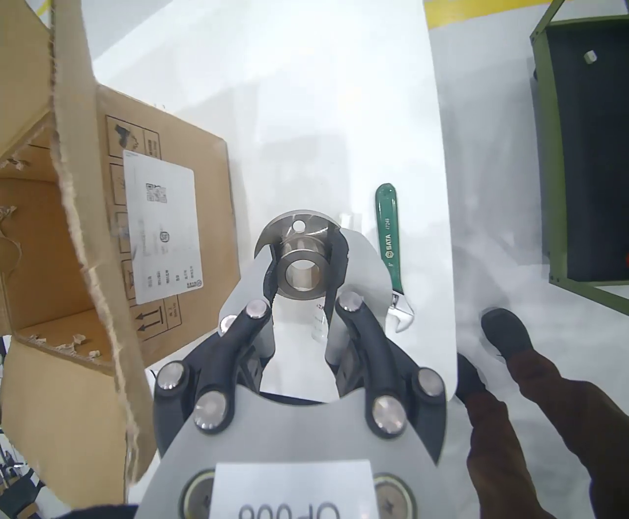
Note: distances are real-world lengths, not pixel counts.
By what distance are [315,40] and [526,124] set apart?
29.96 inches

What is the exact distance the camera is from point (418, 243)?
0.237m

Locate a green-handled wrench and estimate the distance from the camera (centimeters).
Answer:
(391, 245), 23.9 centimeters

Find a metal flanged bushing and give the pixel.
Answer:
[300,273]

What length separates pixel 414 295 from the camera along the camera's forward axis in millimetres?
244

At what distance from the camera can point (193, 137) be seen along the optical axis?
250mm

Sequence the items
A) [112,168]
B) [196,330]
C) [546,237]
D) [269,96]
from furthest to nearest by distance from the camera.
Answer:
[546,237] > [269,96] > [196,330] > [112,168]

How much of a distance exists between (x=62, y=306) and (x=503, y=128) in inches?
45.21

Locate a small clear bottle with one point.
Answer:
(318, 328)

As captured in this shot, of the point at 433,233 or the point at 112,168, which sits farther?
the point at 433,233

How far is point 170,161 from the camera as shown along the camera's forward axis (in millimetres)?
219

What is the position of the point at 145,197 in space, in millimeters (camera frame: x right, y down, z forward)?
(-131, -44, 194)

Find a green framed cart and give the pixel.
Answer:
(586, 146)

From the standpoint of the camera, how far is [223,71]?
301 millimetres

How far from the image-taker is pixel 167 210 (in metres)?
0.215

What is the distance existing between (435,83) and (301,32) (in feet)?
0.528

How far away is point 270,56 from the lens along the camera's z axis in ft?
0.902

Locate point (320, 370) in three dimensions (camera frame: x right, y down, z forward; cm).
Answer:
(2.0, 15.2, 29.7)

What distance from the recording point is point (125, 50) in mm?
366

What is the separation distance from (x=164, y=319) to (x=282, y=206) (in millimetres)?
172

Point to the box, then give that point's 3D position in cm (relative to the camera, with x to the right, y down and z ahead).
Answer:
(162,232), at (-12.6, -1.7, 20.9)

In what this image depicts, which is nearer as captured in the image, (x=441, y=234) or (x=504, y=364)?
(x=441, y=234)
